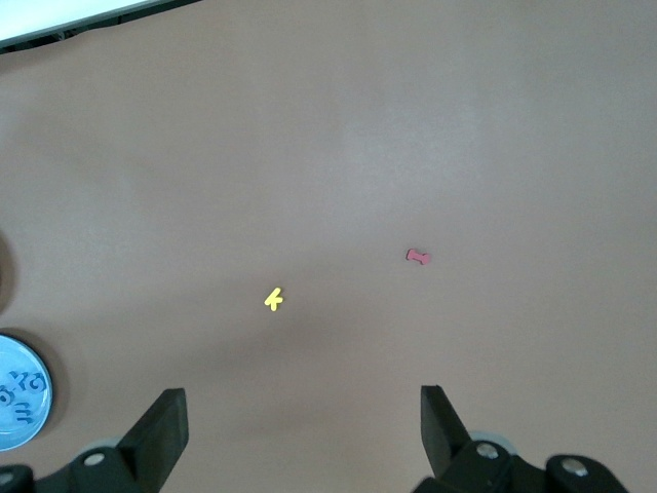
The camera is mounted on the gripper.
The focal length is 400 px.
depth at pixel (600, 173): 23.2 inches
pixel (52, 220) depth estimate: 24.8 inches
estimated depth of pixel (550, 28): 22.5 inches
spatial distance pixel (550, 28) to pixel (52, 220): 32.1 inches
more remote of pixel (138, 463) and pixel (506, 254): pixel (506, 254)
